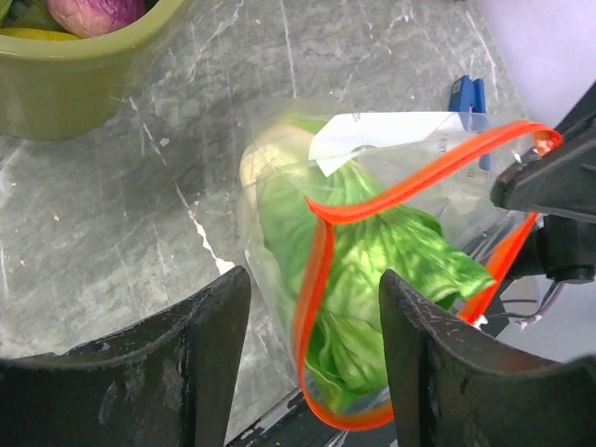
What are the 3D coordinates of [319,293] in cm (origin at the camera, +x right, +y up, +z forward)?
(1.0, -3.2, 18.1)

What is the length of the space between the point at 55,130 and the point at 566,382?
32.3 centimetres

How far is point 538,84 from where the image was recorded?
2.248 ft

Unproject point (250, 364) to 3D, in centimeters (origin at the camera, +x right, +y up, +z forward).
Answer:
(-4.2, -12.6, 36.2)

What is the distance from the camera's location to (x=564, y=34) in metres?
0.622

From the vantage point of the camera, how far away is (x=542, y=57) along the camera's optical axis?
0.663m

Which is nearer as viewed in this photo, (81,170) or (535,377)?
(535,377)

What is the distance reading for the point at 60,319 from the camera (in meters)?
0.304

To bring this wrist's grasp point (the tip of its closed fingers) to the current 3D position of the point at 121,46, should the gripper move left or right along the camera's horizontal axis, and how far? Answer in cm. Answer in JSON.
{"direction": "left", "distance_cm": 8.7}

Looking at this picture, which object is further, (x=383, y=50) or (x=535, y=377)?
(x=383, y=50)

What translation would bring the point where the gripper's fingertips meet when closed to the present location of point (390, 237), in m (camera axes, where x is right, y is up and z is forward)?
(0.036, 0.012, 0.028)

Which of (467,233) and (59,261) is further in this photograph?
(59,261)

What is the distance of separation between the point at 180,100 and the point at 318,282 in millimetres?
270

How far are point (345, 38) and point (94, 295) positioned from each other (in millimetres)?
397

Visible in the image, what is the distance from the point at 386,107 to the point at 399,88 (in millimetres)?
40

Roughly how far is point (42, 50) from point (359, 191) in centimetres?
14.6

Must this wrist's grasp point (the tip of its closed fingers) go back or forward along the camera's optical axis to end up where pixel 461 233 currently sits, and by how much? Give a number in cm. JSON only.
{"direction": "forward", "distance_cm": 4.3}

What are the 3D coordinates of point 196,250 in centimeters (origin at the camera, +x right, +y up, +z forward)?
(-8.8, -2.4, 35.9)

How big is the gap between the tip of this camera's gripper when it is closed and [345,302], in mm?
38

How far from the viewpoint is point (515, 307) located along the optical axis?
53.7 centimetres

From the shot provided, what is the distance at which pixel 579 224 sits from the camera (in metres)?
0.432

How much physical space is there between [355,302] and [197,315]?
0.311ft

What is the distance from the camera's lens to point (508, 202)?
163 millimetres

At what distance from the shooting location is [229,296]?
118 millimetres

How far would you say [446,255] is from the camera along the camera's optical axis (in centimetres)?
16.9

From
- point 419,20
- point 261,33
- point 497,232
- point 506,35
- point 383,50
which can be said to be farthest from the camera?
point 506,35

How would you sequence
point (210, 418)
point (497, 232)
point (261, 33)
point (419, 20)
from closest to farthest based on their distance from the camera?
1. point (210, 418)
2. point (497, 232)
3. point (261, 33)
4. point (419, 20)
